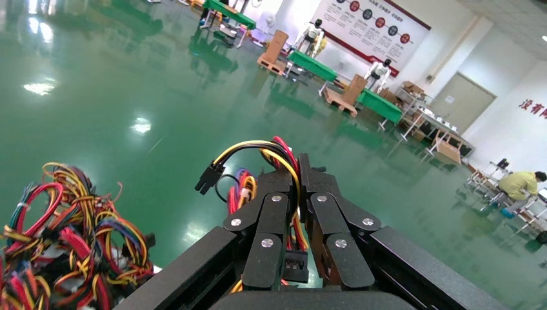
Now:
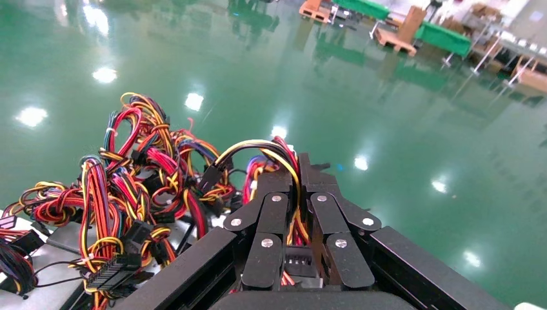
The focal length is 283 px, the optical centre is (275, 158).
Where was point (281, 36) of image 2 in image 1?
[238, 80]
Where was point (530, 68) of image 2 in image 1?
[445, 141]
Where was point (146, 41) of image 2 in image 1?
[96, 62]
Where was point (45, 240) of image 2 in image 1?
out of view
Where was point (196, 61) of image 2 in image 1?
[147, 91]
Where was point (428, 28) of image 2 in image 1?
[368, 95]
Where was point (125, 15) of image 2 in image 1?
[76, 33]
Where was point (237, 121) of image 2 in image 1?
[180, 159]
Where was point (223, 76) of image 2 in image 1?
[173, 110]
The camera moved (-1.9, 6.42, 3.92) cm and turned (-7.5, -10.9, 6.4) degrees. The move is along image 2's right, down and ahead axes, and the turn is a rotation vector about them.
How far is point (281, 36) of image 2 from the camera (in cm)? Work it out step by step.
Same point in image 1: (238, 80)
Lens distortion: small
Without the rotation = (238, 80) rotated by (7.5, 10.9, -6.4) degrees = (281, 41)
Shift in y = 41 − 36 = 5 px, too small to triangulate
Depth by eye ≈ 429.1 cm
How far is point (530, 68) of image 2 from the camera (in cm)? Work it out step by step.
Same point in image 1: (445, 141)
Lens distortion: small
Without the rotation = (445, 141) rotated by (7.5, 10.9, -6.4) degrees = (528, 72)
Shift in y = 72 − 68 = 4 px, too small to triangulate
Depth by eye ≈ 600.4 cm
